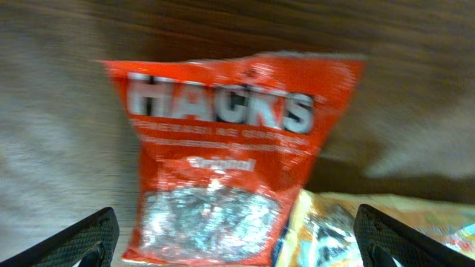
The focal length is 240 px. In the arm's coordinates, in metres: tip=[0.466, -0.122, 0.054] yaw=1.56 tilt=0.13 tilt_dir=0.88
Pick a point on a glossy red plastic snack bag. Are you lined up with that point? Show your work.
Glossy red plastic snack bag: pixel (234, 117)
Where the gripper would land: (230, 169)
Gap right in the image ~ 0.004 m
Gap up in the image ~ 0.027 m
Image right, in the arm's axes = (cos(yaw), sin(yaw)) = (cos(1.56), sin(1.56)) = (0.011, 1.000)
Image up, in the arm's axes = (-sin(yaw), cos(yaw)) = (-1.000, 0.011)
Move = gap right * image right + gap up * image up = 0.004 * (0.011, 1.000) + 0.027 * (-1.000, 0.011) = (-0.027, 0.004) m
New position = tip + move = (0.466, -0.122) + (-0.027, 0.004) = (0.439, -0.118) m
Distance to move = sqrt((-0.027)**2 + 0.004**2) = 0.027 m
Lined up (within 0.02 m)? 0.027 >= 0.02, so no
